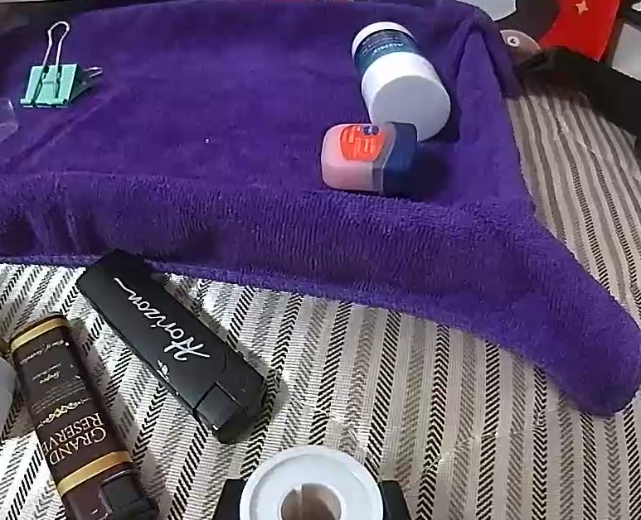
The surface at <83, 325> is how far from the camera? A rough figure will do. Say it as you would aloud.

One hundred fifty-seven millimetres

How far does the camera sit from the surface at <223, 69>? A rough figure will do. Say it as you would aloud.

Two hundred eighty-three millimetres

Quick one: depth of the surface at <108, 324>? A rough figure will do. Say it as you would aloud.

One hundred fifty millimetres

